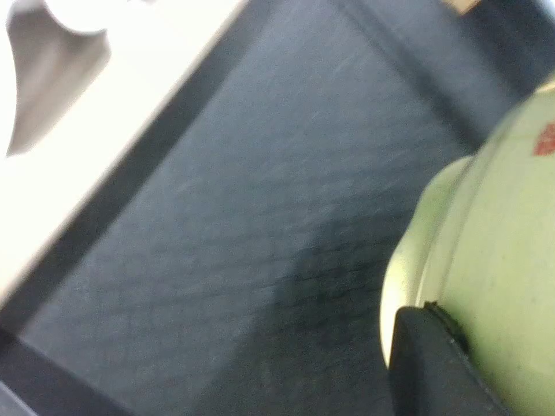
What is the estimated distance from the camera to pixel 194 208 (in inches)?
8.19

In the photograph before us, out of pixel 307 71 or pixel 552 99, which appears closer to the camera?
pixel 552 99

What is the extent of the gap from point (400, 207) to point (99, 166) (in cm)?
16.8

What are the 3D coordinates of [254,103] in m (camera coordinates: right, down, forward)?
(-0.010, -0.043, 0.217)

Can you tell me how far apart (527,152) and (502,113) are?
179 mm

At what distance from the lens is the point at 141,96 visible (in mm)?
112

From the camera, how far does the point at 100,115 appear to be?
4.29 inches

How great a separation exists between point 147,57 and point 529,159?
0.264 ft

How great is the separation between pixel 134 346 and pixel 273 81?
4.78 inches

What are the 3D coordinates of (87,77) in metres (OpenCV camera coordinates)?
(-0.040, -0.027, 0.107)

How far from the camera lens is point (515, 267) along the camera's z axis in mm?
97

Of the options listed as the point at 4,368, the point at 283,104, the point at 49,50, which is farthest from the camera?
the point at 283,104

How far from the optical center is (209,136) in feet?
0.689

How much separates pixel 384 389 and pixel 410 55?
0.155 metres

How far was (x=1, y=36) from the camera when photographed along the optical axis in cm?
10.4

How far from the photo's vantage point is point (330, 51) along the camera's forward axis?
230mm

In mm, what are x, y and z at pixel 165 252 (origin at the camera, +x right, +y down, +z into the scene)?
(-44, 18, 203)

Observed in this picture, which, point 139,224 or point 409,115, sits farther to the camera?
point 409,115

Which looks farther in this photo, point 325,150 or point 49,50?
point 325,150

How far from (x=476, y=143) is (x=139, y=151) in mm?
164

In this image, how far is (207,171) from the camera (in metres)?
0.210

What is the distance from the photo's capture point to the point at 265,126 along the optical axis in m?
0.220

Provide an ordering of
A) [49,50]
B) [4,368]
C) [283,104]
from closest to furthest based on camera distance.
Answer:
[49,50]
[4,368]
[283,104]
